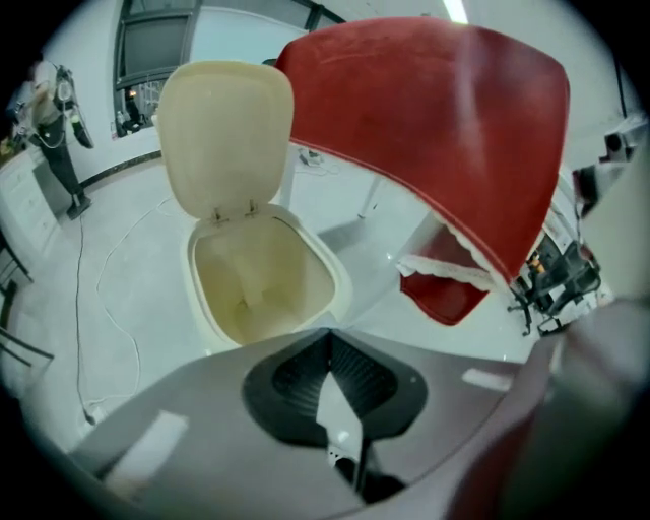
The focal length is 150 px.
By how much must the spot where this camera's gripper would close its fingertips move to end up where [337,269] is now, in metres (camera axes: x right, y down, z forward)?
(0.010, -0.027, 0.122)

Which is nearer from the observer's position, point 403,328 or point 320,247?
point 320,247

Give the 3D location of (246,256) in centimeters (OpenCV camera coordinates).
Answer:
(-17.0, 0.8, 30.4)

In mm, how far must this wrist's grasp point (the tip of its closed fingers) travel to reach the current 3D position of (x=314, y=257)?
162

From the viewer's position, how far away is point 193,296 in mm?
155

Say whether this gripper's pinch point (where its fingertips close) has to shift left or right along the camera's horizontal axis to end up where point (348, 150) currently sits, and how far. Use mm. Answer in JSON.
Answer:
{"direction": "right", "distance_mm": 30}

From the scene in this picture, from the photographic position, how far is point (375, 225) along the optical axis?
1.084m

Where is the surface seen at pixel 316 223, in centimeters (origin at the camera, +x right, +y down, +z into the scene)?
(-6.2, -18.0, 94.4)

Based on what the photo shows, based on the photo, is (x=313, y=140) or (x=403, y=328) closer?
(x=313, y=140)

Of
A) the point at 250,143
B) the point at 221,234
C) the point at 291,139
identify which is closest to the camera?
the point at 250,143

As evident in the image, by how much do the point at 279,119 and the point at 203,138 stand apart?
108 millimetres

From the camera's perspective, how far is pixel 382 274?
0.788 meters

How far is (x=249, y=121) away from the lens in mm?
153

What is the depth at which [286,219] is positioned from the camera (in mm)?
294

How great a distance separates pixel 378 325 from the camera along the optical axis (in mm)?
585

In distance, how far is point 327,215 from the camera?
3.369 ft

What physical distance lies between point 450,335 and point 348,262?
2.146 feet

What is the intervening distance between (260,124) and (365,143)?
0.518ft

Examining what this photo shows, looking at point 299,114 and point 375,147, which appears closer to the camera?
point 375,147

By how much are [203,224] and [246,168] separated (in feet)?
0.387

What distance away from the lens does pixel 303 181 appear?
4.217 ft

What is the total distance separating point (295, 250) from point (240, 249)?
11.2 centimetres

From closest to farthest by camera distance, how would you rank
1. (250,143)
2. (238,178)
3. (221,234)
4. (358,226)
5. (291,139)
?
1. (250,143)
2. (238,178)
3. (221,234)
4. (291,139)
5. (358,226)

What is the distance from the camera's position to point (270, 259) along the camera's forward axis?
1.121 ft

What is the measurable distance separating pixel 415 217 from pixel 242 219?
1.456 metres

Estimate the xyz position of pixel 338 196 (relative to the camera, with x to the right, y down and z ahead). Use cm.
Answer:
(10.5, -47.5, 124.5)

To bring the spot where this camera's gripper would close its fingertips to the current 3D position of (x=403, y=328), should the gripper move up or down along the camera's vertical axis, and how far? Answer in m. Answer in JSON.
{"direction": "down", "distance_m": 0.277}
